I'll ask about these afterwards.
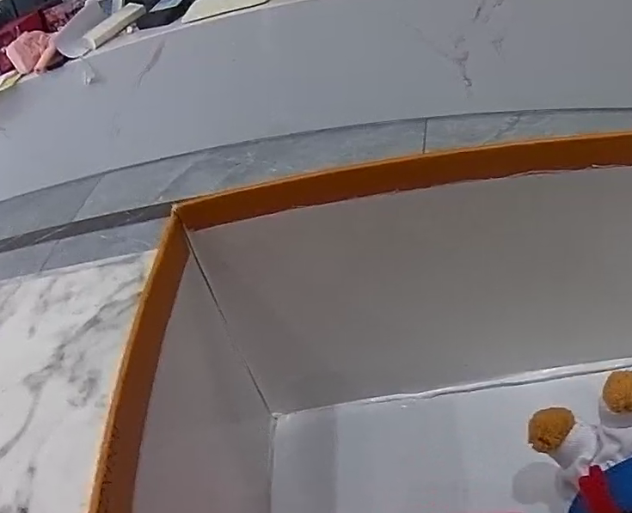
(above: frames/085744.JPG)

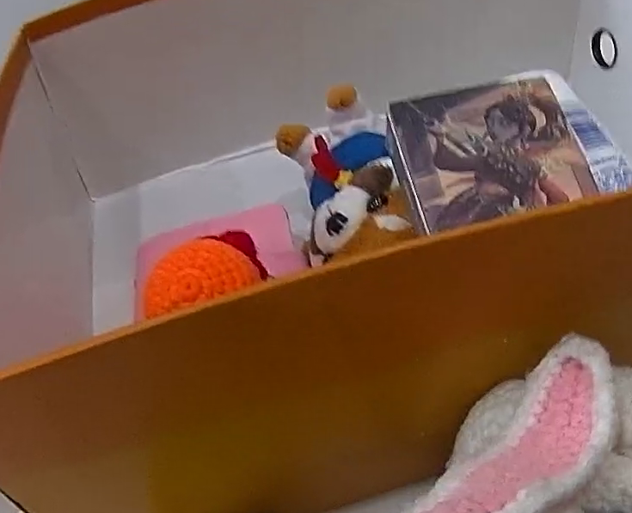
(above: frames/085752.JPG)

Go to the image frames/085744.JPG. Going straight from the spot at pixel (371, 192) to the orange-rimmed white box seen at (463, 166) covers 2.9 cm.
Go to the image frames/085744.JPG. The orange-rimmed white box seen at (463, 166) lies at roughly 18.8 cm from the camera.
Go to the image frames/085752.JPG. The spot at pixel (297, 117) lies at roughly 32.5 cm from the camera.
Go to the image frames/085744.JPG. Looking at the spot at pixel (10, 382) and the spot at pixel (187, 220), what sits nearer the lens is the spot at pixel (187, 220).
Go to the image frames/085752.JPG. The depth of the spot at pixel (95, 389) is 12.6 cm.
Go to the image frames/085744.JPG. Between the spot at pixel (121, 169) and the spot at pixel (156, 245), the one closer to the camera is the spot at pixel (156, 245).
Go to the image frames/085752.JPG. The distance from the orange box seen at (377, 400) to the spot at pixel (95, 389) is 6.8 cm.
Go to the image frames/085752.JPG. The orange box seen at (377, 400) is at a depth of 15.4 cm.
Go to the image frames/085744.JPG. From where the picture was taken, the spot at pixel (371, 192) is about 19.4 cm away.
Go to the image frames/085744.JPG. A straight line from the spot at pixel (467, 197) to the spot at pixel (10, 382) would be 28.2 cm long.
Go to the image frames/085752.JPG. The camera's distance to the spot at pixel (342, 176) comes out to 24.3 cm.
